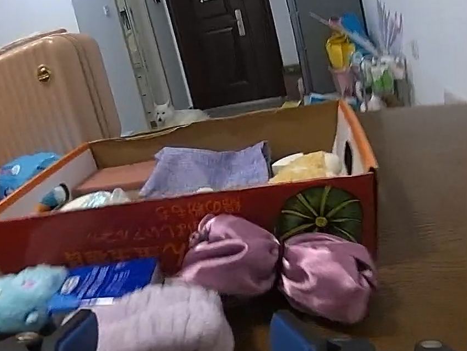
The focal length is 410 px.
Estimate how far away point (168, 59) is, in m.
4.345
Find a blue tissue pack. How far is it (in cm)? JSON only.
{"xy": [87, 284], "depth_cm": 27.7}
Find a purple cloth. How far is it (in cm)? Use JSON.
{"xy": [323, 272], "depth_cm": 20.4}
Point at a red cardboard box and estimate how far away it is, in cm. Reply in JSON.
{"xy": [148, 227], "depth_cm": 28.2}
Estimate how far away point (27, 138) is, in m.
0.633
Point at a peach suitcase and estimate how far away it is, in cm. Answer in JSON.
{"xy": [41, 95], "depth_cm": 59.4}
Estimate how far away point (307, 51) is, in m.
2.731
